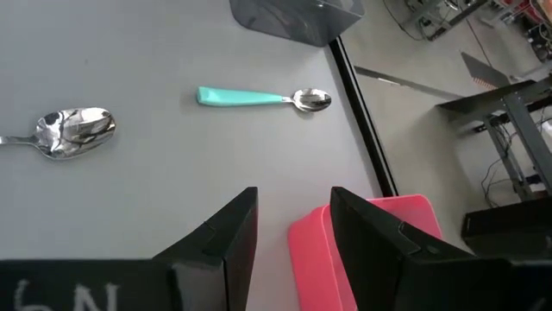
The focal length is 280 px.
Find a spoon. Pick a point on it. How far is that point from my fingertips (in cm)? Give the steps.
Where the fingertips would meet: at (301, 200), depth ≈ 10.9 cm
Spoon: at (73, 130), depth ≈ 21.5 cm
Forward = object depth − fingertip depth = 21.5 − 10.9 = 10.6 cm
Right of the fingertips ≈ -16.6 cm
Down from the fingertips ≈ -3.6 cm
Total distance = √(forward² + right² + down²) = √(10.6² + (-16.6)² + (-3.6)²) = 20.0 cm
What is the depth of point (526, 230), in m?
1.759
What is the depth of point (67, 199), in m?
0.212
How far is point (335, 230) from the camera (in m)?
0.105
